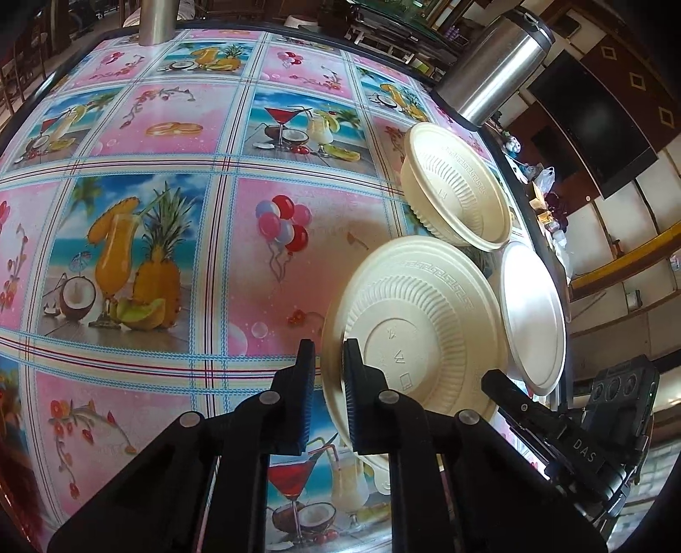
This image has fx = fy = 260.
Operator: How far is the flowery tablecloth at (170, 212) to the cream ribbed bowl at (417, 323)?
Robot: 193 millimeters
Operator: Which is closer: the flowery tablecloth at (170, 212), the spot at pixel (181, 107)?
Robot: The flowery tablecloth at (170, 212)
Operator: Please estimate how far the spot at pixel (489, 191) lies from the spot at pixel (153, 153).
Robot: 340 millimeters
Operator: Say the depth of the cream ribbed bowl at (417, 323).
Robot: 183 millimeters
Operator: distance from camera to the spot at pixel (140, 263)?
Robot: 136 millimeters
Operator: Depth reading at the spot at pixel (176, 356)?
Robot: 128 millimeters
Operator: how far away is the spot at pixel (311, 87) from the camera in this shot
Robot: 262 millimeters
